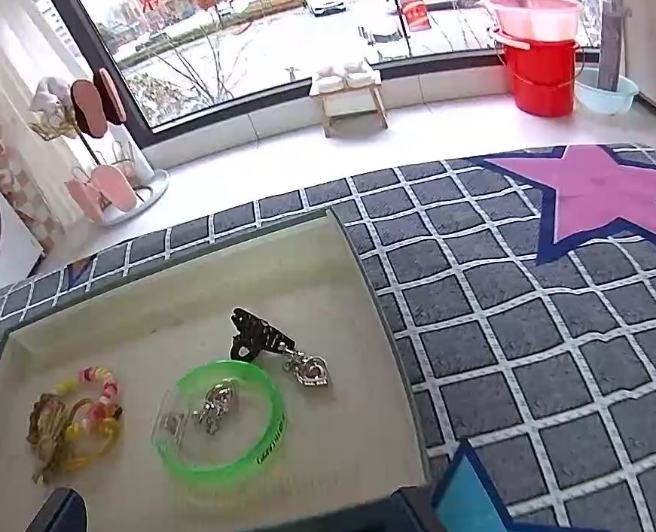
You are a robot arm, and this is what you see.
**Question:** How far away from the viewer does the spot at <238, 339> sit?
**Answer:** 26.9 cm

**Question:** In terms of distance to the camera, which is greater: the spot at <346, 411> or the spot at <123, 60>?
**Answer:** the spot at <123, 60>

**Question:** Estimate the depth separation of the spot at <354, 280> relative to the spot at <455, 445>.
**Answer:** 9.8 cm

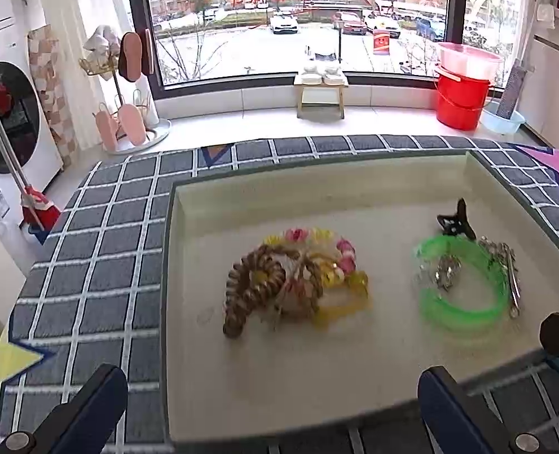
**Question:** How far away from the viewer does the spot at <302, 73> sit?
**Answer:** 171.1 cm

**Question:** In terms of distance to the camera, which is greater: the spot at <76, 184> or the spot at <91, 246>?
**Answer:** the spot at <76, 184>

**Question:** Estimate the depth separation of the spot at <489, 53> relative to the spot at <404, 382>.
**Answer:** 137.9 cm

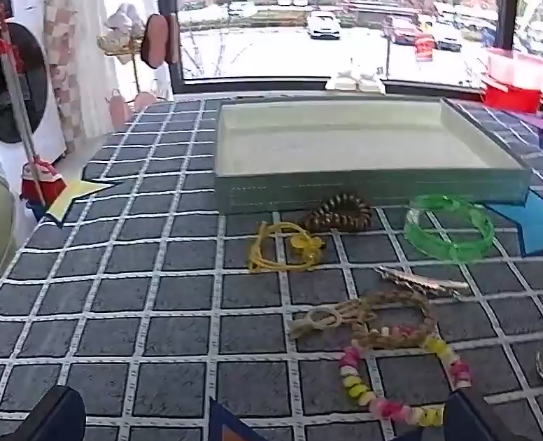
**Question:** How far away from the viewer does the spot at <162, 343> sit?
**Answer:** 23.4 cm

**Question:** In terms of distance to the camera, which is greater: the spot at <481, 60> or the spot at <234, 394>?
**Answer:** the spot at <481, 60>

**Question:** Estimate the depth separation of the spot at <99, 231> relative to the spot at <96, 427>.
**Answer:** 15.2 cm

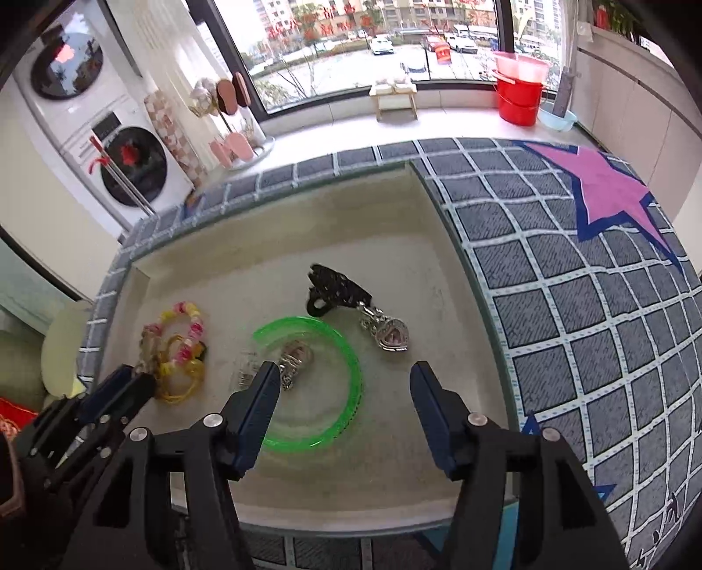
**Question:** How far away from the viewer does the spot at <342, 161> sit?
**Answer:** 24.8 cm

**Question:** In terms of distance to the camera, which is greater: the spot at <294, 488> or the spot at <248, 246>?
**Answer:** the spot at <248, 246>

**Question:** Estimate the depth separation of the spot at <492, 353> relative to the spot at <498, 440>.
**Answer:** 4.0 cm

